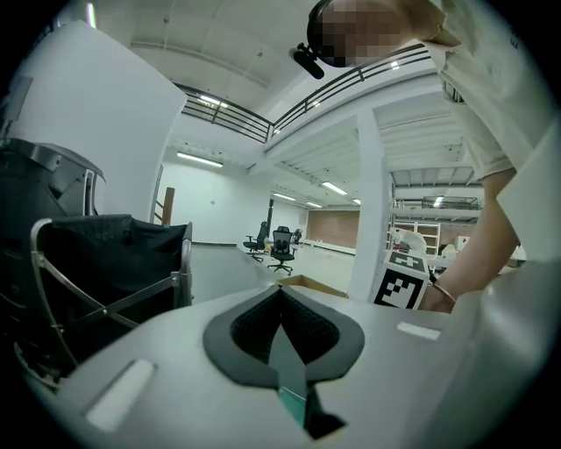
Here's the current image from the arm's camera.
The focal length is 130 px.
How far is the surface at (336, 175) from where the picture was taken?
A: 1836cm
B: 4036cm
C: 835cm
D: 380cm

D

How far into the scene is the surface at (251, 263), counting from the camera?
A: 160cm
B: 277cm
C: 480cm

B

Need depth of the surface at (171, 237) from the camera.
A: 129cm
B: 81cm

B

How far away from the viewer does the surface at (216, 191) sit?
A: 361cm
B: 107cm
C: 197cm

A

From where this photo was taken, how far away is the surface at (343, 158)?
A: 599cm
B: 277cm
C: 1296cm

B

